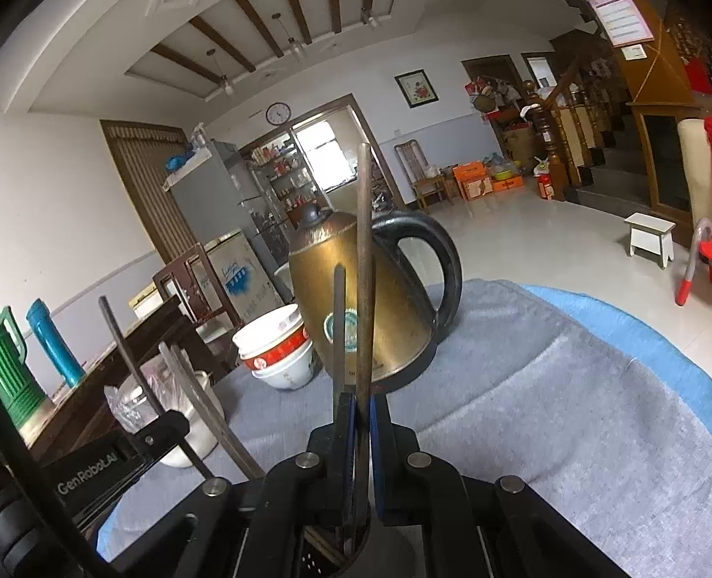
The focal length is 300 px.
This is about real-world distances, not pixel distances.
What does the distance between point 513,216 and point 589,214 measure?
75.8cm

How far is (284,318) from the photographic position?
16.22 inches

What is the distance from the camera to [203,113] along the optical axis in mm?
3256

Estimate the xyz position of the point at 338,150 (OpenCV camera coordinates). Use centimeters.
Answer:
(-26.5, -211.9, 425.9)

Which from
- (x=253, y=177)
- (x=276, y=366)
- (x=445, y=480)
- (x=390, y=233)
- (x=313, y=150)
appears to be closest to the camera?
(x=445, y=480)

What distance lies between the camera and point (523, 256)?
5.801 feet

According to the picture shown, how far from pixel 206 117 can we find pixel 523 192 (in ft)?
14.174

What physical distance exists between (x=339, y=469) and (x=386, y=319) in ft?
0.845

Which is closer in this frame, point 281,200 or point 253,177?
point 253,177

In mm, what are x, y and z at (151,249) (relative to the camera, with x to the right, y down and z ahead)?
(-1658, -369, 2033)

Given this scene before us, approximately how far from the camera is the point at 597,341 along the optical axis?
0.784 ft

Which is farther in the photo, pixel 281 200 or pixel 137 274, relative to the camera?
pixel 281 200

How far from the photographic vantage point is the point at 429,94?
374.5 cm

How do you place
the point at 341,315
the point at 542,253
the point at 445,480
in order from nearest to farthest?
the point at 445,480, the point at 341,315, the point at 542,253

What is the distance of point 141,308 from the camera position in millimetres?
1483

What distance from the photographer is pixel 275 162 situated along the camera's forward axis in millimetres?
4164

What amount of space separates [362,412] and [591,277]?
1689 mm

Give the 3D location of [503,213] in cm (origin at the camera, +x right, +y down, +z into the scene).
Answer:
(145.5, -78.9, 268.9)

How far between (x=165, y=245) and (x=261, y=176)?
1.943 meters

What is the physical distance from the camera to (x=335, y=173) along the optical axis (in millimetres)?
4401

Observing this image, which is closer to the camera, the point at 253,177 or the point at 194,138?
the point at 194,138

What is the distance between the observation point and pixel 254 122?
3813 mm

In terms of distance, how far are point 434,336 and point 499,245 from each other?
1.994m
